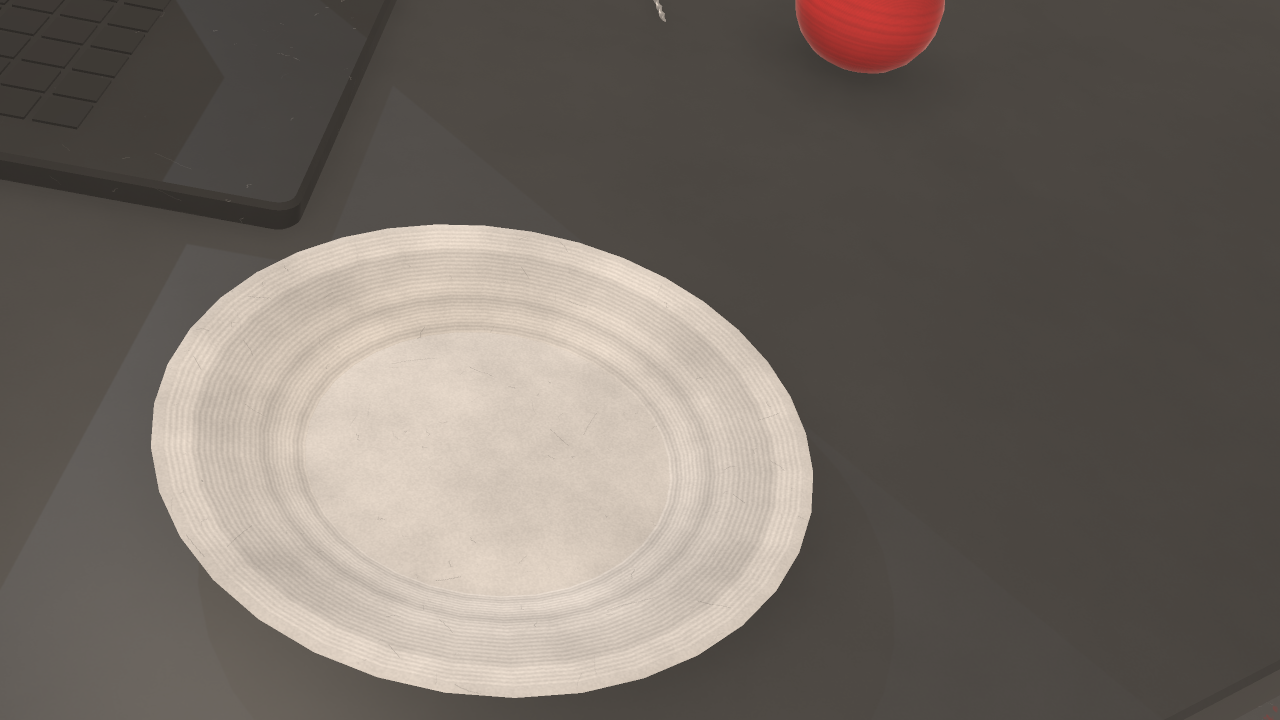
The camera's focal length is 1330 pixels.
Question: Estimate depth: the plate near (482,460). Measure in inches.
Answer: The camera is separated from the plate near (482,460) by 16.1 inches.

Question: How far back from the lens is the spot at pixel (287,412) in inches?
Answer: The distance between the lens and the spot at pixel (287,412) is 15.9 inches.

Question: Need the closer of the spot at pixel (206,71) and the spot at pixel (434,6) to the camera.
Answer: The nearer to the camera, of the spot at pixel (206,71) and the spot at pixel (434,6), is the spot at pixel (206,71).

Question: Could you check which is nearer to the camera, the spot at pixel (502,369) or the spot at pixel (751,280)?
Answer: From the camera's viewpoint, the closer of the spot at pixel (502,369) and the spot at pixel (751,280) is the spot at pixel (502,369).

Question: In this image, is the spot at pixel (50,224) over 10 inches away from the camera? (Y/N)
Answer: Y

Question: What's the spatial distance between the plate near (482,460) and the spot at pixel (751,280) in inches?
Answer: Measured point to point, the plate near (482,460) and the spot at pixel (751,280) are 5.9 inches apart.

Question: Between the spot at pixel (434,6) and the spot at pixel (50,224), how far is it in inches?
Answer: A straight line from the spot at pixel (50,224) to the spot at pixel (434,6) would be 9.1 inches long.

